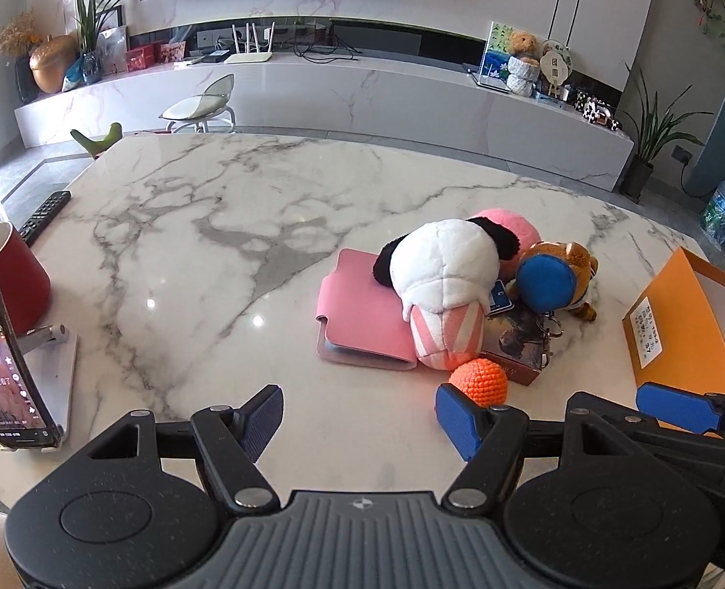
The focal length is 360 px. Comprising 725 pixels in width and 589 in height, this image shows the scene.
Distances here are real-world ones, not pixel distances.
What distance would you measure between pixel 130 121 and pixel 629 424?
1.98m

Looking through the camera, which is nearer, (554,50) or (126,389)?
(126,389)

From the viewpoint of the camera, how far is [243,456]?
0.07m

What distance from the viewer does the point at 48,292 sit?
26.5 cm

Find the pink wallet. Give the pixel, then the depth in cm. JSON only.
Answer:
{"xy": [361, 320], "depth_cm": 26.9}

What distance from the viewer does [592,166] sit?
4.491 ft

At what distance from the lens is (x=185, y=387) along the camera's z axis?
9.40 inches

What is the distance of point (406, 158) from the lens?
0.49 meters

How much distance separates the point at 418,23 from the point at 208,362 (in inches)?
63.31

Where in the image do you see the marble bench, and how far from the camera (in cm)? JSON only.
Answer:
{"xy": [204, 253], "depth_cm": 33.2}

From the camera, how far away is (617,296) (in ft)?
1.16

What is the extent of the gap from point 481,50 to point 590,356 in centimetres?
158.8

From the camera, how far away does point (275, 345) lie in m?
0.27

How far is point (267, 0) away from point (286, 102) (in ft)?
1.78

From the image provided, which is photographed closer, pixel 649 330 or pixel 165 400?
pixel 165 400

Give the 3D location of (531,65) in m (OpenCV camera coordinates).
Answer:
(0.696, -0.954, 1.173)

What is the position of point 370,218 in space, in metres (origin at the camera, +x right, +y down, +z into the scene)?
(0.009, -0.081, 0.387)

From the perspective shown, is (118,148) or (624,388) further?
(118,148)

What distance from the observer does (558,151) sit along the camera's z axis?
1.36 metres
